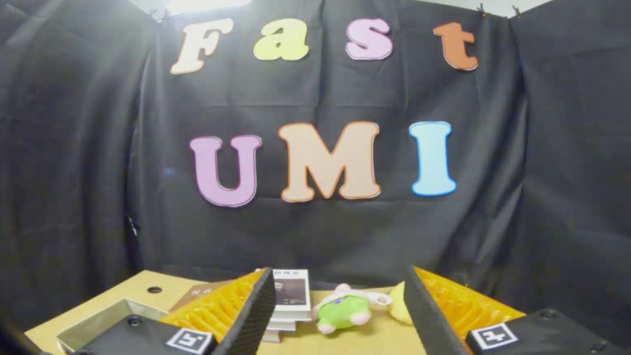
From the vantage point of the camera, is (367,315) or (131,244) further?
(131,244)

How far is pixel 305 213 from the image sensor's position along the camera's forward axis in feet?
3.226

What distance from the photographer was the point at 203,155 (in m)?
1.016

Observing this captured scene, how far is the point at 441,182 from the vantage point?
3.046 ft

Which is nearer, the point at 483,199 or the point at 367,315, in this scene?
the point at 367,315

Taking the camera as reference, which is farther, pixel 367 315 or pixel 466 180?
pixel 466 180

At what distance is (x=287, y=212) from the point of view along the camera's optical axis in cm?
99.0

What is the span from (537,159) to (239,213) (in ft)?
3.995

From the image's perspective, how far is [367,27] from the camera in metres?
0.957

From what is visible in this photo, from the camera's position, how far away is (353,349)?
501mm

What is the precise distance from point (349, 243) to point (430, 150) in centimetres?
50.3

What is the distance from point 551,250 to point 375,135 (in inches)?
34.04

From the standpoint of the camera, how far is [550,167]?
735 mm

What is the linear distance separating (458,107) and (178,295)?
1294 mm

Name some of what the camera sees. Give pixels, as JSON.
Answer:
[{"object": "shallow grey tray", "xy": [108, 320]}]

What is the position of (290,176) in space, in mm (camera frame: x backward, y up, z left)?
(-987, 5, 91)

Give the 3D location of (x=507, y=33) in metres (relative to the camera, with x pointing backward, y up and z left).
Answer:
(-0.830, 0.773, -0.871)

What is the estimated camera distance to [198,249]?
1006 millimetres
